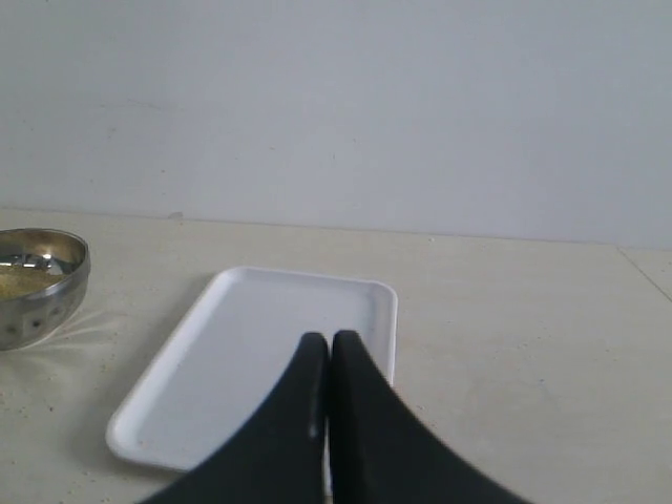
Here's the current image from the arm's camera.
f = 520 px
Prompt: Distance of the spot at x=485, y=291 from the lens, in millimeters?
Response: Relative to the camera, the spot at x=485, y=291 sits at a depth of 576 mm.

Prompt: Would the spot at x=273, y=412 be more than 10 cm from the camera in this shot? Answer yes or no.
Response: No.

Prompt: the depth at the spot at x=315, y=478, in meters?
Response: The estimated depth of the spot at x=315, y=478 from the camera is 0.064 m.

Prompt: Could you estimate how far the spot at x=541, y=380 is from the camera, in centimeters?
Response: The camera is separated from the spot at x=541, y=380 by 44.7 cm.

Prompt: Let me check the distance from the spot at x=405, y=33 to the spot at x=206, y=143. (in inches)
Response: Going straight from the spot at x=405, y=33 to the spot at x=206, y=143 covers 11.0 in.

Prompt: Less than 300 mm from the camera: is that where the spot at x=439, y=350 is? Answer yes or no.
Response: No.

